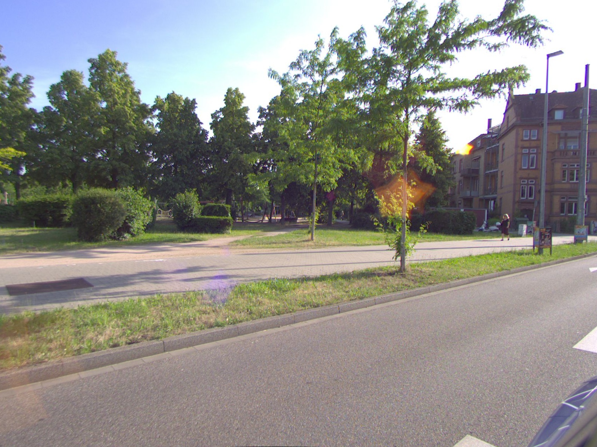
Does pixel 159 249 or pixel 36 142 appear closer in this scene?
pixel 159 249

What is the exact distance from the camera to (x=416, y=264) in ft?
35.3

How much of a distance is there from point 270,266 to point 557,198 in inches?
1866

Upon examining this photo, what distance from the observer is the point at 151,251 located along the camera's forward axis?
11652 millimetres

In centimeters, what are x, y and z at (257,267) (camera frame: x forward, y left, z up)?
(934, 104, -107)

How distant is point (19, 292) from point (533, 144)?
5417 centimetres

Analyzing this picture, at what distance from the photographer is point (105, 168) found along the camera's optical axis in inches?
1067

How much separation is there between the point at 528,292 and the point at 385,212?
354cm

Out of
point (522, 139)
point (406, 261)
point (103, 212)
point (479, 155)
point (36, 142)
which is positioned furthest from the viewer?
point (479, 155)

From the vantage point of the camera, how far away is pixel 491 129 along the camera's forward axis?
6755 cm

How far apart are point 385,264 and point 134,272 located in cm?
666

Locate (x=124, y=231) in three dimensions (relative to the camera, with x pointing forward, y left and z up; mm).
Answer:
(16522, 8012, -342)

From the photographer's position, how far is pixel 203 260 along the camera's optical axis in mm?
9821

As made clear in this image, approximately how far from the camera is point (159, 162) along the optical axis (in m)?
29.2

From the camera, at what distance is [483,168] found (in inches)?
2537

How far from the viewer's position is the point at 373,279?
28.2 ft

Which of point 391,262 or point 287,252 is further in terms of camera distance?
point 287,252

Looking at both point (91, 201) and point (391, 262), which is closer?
point (391, 262)

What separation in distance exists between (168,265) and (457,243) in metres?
15.3

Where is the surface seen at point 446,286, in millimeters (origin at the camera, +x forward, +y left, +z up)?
(8658, -3344, -1377)

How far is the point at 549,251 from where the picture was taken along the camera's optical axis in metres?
17.3

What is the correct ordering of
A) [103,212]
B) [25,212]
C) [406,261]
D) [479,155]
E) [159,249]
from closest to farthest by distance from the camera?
[406,261] → [159,249] → [103,212] → [25,212] → [479,155]

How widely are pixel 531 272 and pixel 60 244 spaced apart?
50.8 ft
